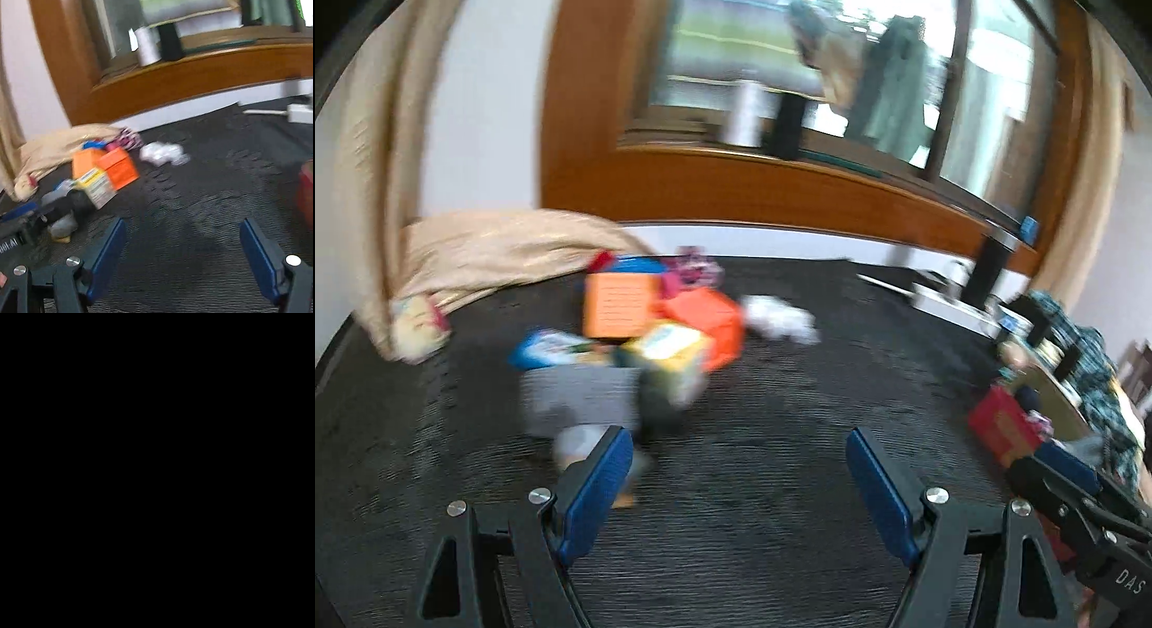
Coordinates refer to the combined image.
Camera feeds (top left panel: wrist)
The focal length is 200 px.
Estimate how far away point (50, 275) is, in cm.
6.4
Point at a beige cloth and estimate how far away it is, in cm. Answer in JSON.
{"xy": [63, 145], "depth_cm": 49.6}
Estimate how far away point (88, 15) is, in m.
0.436
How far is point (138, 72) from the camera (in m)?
0.470
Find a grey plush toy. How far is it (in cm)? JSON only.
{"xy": [64, 226], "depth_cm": 26.6}
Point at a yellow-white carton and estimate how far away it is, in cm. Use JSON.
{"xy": [97, 187], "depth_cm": 31.1}
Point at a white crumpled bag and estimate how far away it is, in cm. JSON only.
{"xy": [162, 153], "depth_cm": 36.7}
